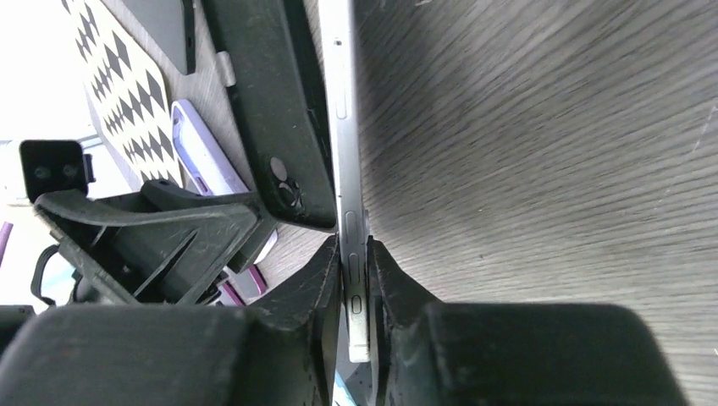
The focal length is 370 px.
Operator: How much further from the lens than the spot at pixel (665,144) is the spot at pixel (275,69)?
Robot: 11.0cm.
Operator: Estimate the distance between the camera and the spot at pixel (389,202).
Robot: 18.2cm.
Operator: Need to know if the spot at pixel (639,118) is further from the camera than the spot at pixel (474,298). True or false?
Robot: False.
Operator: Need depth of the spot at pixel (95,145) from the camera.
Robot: 84.6cm.
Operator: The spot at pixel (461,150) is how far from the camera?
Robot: 13.9cm.
